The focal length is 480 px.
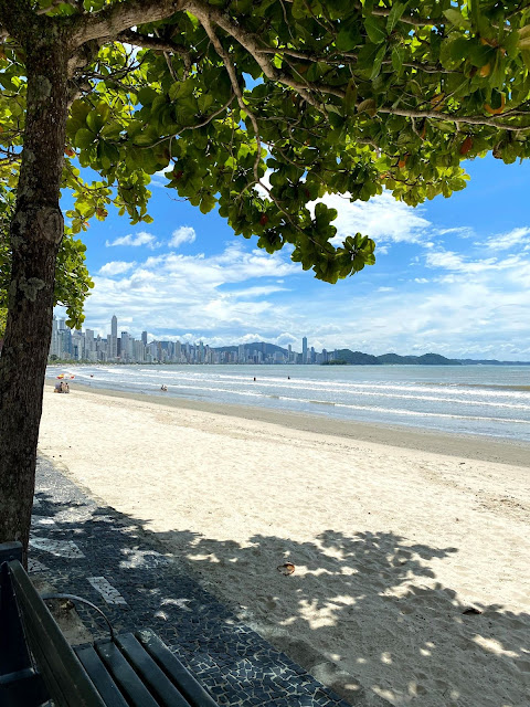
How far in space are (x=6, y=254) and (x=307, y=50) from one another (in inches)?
257

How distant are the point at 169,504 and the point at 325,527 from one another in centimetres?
232

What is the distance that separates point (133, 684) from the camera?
2.13m

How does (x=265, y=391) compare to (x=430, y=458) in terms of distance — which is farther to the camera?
(x=265, y=391)

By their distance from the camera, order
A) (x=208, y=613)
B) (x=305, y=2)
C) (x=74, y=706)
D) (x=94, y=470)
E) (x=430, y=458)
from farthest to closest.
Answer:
(x=430, y=458) → (x=94, y=470) → (x=208, y=613) → (x=305, y=2) → (x=74, y=706)

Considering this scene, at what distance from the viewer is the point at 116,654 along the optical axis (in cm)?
237

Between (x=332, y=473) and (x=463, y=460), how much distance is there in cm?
584

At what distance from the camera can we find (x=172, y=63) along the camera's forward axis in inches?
173

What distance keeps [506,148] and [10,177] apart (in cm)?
630

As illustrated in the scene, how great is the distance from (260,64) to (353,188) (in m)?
1.47

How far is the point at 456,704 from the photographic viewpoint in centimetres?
306

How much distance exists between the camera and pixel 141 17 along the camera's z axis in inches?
122

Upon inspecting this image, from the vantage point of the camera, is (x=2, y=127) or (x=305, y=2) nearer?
(x=305, y=2)

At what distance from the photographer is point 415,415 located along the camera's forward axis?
89.7 feet

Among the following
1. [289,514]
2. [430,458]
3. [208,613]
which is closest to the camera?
[208,613]

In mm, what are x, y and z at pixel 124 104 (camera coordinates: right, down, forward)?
(-1765, -3121, 6027)

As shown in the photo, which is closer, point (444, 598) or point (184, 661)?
point (184, 661)

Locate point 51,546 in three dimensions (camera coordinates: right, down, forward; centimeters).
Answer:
(-228, 206, 513)

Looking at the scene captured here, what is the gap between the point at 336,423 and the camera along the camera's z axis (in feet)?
75.0

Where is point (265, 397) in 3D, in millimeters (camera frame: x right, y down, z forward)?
(45, 3549, 39125)

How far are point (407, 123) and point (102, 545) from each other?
5183 mm

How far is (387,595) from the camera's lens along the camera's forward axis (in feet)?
14.9

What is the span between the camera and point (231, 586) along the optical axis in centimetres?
454
